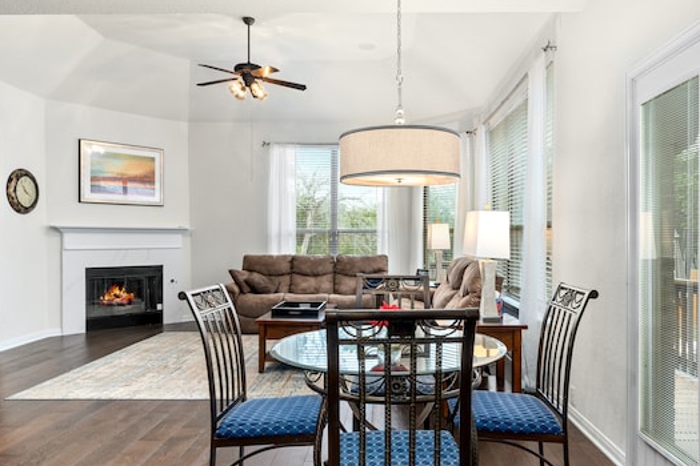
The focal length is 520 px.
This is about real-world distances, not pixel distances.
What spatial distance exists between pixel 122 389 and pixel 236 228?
149 inches

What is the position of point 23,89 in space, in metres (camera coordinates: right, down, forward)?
(-3.62, -1.59, 6.02)

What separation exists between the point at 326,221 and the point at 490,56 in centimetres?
350

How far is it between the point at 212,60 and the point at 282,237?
2.54m

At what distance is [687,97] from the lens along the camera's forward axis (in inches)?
79.7

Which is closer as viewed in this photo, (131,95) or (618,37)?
(618,37)

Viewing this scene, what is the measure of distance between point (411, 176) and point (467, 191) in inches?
176

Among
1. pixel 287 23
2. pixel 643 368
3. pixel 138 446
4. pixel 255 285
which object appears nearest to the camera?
pixel 643 368

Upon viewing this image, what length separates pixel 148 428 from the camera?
327 centimetres

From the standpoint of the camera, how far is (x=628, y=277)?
8.13 feet

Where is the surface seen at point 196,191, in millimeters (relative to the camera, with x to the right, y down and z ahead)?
(-2214, -606, 7665)

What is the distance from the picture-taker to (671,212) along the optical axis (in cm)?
215

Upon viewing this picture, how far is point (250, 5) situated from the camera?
122 inches

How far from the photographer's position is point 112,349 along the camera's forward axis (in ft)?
18.3

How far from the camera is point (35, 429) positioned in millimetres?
3266

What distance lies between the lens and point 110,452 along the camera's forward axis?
2.91 metres

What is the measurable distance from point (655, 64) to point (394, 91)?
16.4 ft

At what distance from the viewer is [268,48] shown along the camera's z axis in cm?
617

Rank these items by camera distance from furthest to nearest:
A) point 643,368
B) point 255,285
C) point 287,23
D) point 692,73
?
point 255,285 → point 287,23 → point 643,368 → point 692,73

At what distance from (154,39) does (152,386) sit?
12.9 feet

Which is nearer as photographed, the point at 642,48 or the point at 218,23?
the point at 642,48

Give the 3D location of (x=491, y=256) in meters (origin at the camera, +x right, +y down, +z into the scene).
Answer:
(0.91, 0.15, 3.28)
